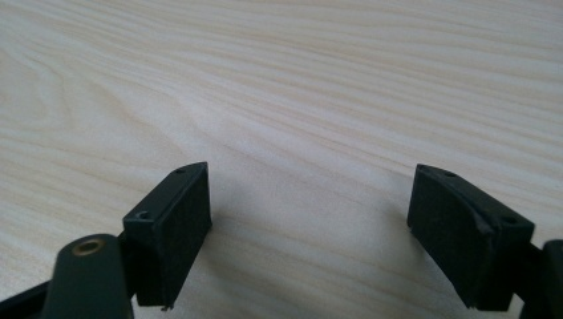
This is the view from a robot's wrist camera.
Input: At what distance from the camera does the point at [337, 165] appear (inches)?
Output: 4.6 in
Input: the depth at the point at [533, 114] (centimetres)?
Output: 12.9 cm
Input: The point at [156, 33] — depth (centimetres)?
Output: 15.7 cm
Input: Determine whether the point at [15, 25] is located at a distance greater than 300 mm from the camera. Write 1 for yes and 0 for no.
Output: 0
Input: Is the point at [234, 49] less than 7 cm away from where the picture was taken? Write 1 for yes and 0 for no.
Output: 0
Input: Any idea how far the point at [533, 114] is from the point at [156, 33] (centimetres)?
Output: 19.0 cm
